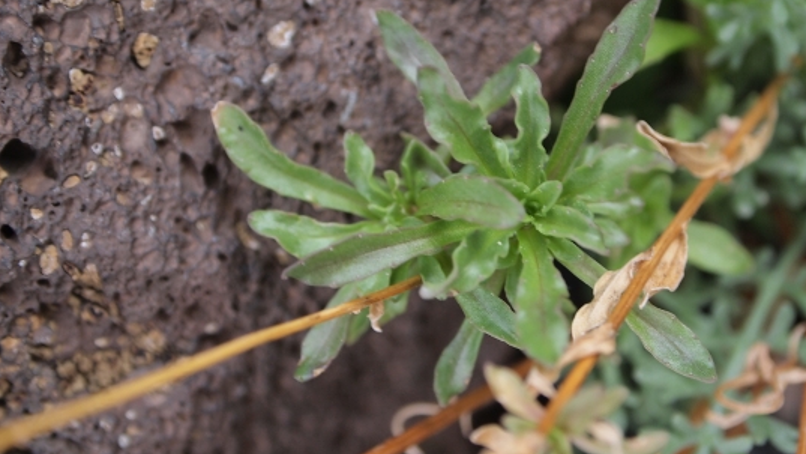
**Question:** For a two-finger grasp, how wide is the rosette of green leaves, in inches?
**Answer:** 2.3 inches.

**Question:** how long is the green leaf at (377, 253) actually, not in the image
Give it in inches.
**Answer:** 1.2 inches.

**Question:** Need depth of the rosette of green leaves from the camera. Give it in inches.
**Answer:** 7.2 inches.

